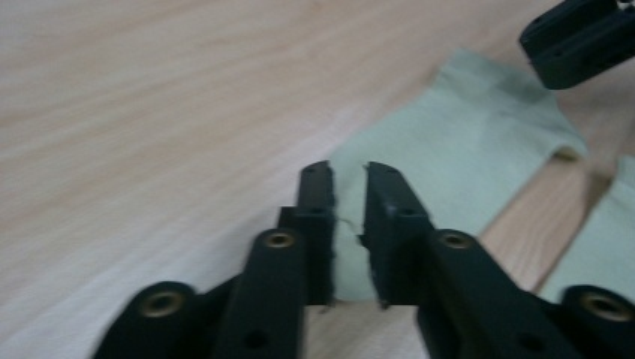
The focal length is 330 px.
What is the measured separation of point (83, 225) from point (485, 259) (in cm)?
15.3

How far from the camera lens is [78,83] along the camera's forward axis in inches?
7.16

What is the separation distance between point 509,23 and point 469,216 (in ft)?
0.632

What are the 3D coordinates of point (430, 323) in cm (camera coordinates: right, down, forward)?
(2.5, 3.2, 7.2)

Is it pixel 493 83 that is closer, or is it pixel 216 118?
pixel 216 118

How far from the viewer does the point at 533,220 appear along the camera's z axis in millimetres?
161

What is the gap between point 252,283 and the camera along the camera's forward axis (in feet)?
0.199

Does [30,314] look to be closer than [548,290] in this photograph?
Yes

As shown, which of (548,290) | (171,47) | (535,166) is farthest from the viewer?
(171,47)

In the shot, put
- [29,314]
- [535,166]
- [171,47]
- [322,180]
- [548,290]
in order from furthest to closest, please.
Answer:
[171,47]
[535,166]
[548,290]
[29,314]
[322,180]

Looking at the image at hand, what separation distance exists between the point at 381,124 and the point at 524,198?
0.084 meters

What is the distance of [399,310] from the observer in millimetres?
131

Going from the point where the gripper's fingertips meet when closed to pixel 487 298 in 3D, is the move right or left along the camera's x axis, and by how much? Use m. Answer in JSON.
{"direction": "right", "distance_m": 0.020}

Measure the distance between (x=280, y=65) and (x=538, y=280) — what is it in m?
0.180

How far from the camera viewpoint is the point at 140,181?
0.499 feet

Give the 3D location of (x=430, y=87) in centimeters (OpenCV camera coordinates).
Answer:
(7.2, -5.9, 20.6)

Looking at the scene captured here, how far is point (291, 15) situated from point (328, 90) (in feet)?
0.261

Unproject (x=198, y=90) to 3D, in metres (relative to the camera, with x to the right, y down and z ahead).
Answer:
(-0.069, -0.052, 0.187)

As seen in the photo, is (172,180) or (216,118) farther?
(216,118)

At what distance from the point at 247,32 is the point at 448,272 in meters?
0.210

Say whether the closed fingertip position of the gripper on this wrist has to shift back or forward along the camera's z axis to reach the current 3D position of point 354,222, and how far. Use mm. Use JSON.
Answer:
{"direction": "forward", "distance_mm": 30}

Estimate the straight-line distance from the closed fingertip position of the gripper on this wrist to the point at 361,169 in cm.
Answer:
5.5

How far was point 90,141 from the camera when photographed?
0.162 metres

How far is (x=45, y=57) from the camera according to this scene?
0.624 ft

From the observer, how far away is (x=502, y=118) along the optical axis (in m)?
0.193

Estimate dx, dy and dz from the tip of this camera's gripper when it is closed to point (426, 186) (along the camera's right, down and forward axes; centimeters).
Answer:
(4.5, -0.4, 5.0)

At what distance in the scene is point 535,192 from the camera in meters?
0.170
